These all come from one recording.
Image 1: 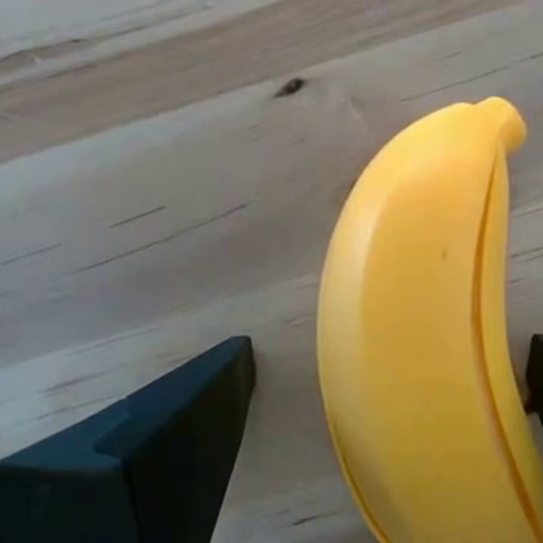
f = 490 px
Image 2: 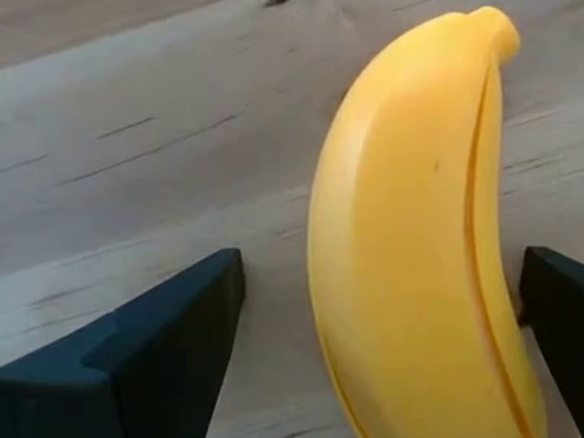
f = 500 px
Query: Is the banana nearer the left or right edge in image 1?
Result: right
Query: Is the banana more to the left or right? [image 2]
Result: right
